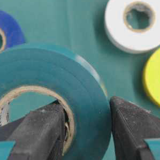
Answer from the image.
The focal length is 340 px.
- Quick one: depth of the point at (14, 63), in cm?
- It's roughly 14.3 centimetres from the lens.
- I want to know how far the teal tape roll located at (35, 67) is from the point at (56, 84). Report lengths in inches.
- Best guess: 0.5 inches.
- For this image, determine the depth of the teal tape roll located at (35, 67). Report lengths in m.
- About 0.144 metres.
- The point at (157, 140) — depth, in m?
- Its depth is about 0.091 metres.
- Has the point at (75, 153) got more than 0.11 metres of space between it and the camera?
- Yes
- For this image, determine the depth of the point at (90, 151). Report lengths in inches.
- I'd estimate 6.2 inches.
